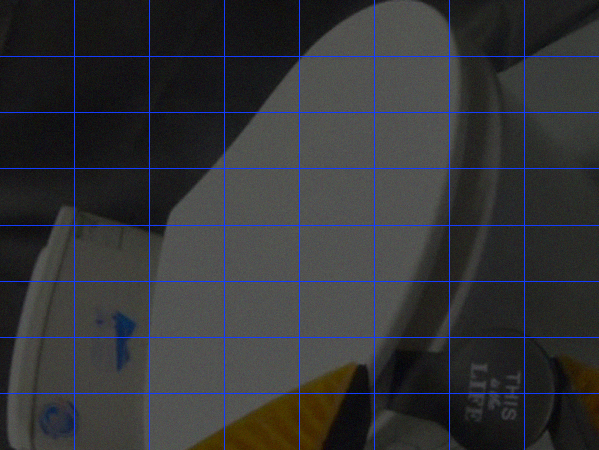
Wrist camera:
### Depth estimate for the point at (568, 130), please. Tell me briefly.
Close to 59.1 cm.

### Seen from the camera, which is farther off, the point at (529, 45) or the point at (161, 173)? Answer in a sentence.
The farther one is the point at (161, 173).

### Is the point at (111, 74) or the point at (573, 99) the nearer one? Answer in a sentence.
The point at (573, 99) is the nearer one.

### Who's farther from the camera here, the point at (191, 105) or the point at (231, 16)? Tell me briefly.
The point at (191, 105), I'd say.

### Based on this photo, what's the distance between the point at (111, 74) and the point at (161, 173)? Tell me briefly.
About 36.5 cm, straight-line.

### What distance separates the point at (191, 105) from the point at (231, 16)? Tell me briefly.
Close to 26.8 cm.

